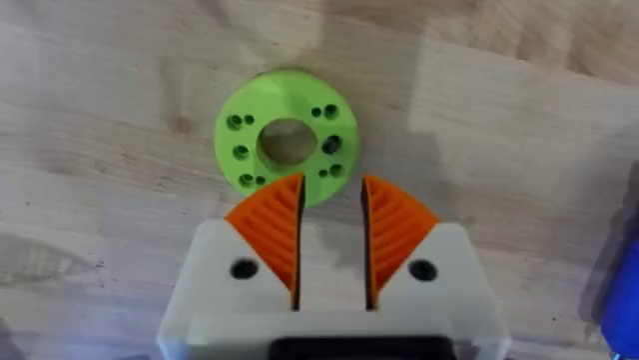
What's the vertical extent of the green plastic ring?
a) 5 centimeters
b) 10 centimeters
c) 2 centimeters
c

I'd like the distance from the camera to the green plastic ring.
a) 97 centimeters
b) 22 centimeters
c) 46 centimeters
b

